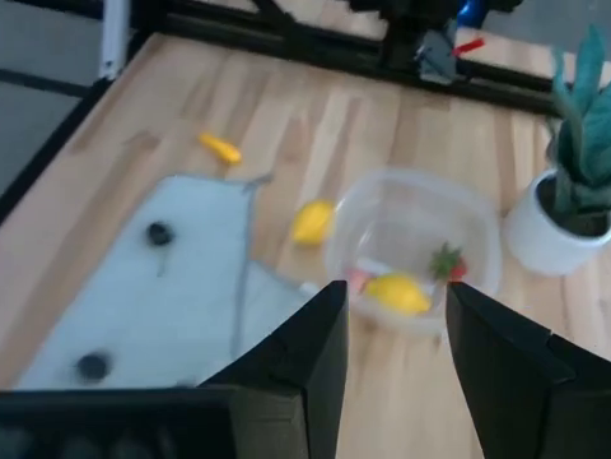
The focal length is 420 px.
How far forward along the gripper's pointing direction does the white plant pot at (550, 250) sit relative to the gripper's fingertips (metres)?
0.297

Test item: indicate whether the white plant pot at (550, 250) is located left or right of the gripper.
right

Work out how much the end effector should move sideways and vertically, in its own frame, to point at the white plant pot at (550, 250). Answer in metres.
0.177 right, 0.116 down

